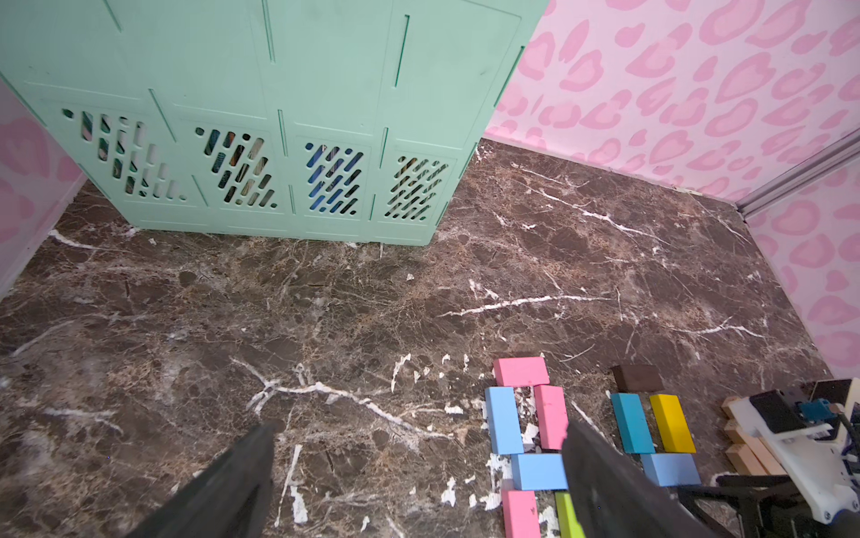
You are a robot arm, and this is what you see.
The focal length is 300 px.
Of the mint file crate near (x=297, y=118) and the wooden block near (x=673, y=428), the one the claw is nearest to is the mint file crate.
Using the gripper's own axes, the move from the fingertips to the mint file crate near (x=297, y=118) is 9 centimeters left, 8 centimeters up and 19 centimeters forward.
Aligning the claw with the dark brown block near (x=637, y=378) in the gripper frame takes 28 centimeters right and 21 centimeters down.
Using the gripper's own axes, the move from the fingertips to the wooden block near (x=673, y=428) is 30 centimeters right, 24 centimeters down and 18 centimeters forward.
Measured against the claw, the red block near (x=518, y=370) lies right.
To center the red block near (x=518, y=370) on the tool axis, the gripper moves 11 centimeters right and 16 centimeters down.
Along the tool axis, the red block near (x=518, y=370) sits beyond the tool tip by 19 centimeters.
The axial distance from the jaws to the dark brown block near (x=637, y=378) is 22 centimeters.
